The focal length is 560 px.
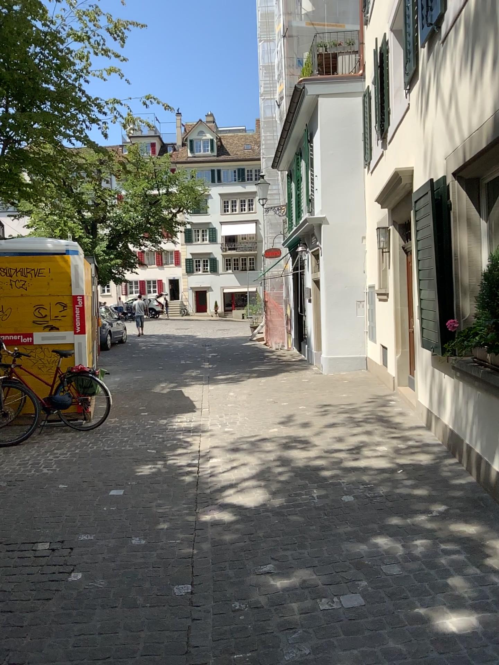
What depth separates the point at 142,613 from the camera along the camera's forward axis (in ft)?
9.04

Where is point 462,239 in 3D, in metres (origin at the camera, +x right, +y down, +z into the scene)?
(1.75, -0.76, 4.59)

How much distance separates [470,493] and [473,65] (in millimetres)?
2957

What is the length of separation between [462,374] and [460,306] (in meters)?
0.72

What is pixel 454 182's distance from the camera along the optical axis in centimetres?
452

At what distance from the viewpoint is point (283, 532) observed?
3.55m

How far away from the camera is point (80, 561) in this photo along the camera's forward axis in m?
3.30

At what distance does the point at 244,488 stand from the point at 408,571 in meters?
1.73

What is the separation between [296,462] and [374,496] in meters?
1.07

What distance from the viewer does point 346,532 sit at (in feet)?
11.4

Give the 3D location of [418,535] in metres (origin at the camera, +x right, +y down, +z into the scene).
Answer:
(1.01, 1.23, 3.34)

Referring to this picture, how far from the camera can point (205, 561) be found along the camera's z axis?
3248 millimetres

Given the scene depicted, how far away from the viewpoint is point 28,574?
314cm

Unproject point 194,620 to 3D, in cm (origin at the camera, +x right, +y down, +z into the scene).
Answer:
(-27, 139, 266)

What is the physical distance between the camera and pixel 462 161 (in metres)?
4.07

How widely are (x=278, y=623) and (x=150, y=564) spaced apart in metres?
0.98

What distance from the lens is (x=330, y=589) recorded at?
2.82 meters
